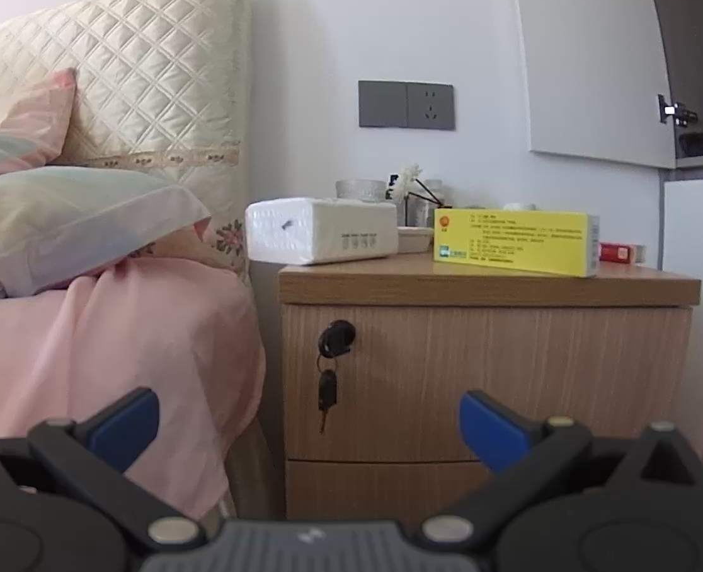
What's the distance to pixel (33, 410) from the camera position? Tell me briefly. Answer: Depth: 17.5 cm.
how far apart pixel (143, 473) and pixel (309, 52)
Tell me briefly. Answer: Straight line: 72.2 cm.
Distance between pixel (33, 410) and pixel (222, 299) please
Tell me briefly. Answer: 32.6 cm
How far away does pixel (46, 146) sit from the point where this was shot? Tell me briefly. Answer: That's 51.9 cm.
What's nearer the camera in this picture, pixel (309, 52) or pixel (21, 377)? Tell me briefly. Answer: Pixel (21, 377) is closest.
